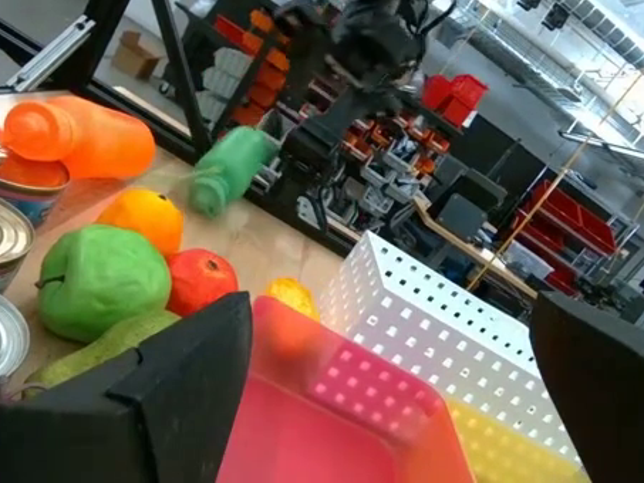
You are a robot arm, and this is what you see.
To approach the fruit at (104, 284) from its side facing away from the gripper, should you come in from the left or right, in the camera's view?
Left.
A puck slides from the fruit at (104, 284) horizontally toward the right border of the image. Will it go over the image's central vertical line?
Yes.
